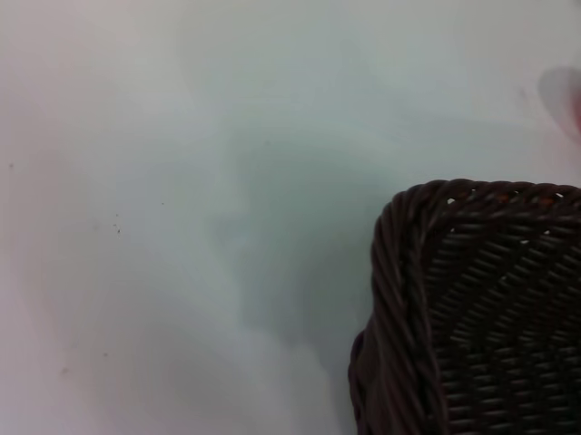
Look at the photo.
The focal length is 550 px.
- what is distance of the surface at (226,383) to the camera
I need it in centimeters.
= 26.3
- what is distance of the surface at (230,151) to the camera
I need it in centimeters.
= 31.7
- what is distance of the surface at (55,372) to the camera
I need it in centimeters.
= 24.7
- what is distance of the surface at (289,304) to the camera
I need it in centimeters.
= 28.7
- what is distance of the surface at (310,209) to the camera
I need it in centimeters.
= 31.3
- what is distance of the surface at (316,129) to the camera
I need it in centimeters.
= 33.6
